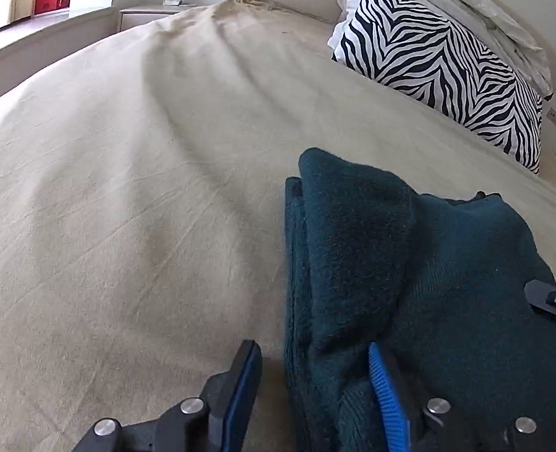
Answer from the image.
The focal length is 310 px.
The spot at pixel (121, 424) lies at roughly 78 millimeters from the camera.
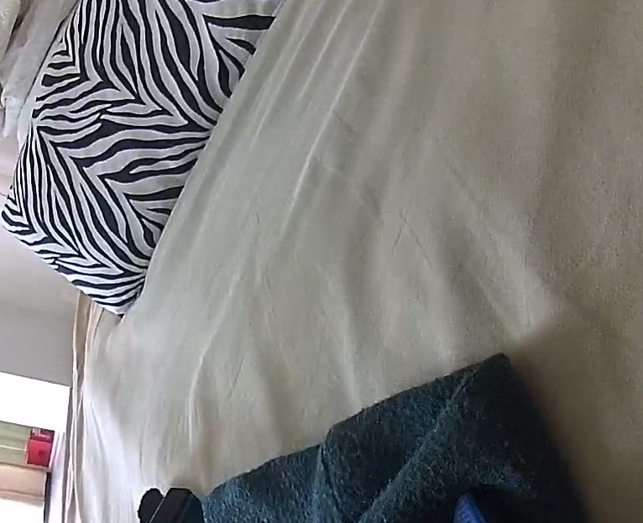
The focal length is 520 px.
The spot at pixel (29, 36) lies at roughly 635 millimeters from the camera.
